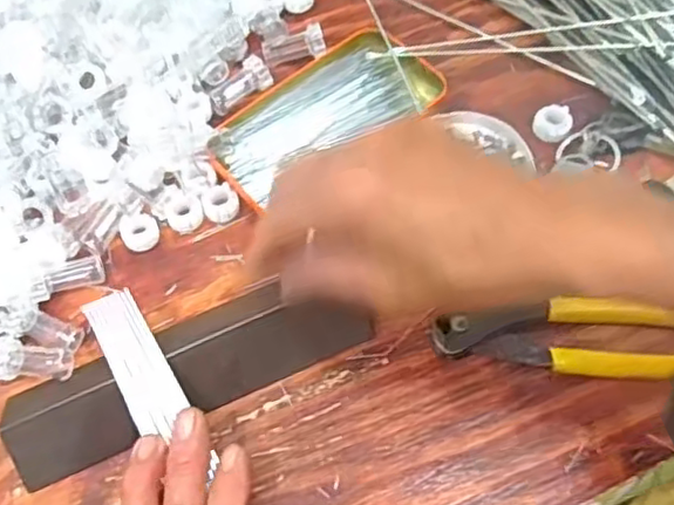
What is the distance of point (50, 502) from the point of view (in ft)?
1.128

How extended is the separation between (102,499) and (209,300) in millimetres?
121

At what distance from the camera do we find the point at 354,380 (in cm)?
37.5

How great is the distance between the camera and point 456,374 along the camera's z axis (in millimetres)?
376

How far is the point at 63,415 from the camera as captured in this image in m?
0.343

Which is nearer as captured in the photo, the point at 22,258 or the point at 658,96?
the point at 22,258

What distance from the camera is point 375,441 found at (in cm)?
35.9

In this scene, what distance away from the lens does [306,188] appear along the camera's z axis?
299 millimetres

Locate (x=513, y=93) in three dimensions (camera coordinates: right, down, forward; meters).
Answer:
(0.110, -0.101, 0.468)

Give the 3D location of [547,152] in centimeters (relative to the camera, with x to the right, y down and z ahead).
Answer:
(12.3, -5.8, 43.8)

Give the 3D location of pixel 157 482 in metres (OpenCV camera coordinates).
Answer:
(-0.084, 0.107, 0.317)

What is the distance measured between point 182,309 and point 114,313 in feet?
0.163

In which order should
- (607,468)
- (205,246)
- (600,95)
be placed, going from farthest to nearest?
(600,95)
(205,246)
(607,468)

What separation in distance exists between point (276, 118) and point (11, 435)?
240 mm

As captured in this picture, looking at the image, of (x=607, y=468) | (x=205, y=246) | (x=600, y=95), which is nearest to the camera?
(x=607, y=468)

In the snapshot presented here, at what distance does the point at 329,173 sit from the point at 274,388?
0.448ft

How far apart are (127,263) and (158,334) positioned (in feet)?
0.167

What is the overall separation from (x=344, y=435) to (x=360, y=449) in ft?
0.036

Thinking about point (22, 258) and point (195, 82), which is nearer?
point (22, 258)

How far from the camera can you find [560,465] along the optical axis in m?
0.358

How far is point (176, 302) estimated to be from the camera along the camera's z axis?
392mm

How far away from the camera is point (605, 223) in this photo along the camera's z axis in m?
0.258
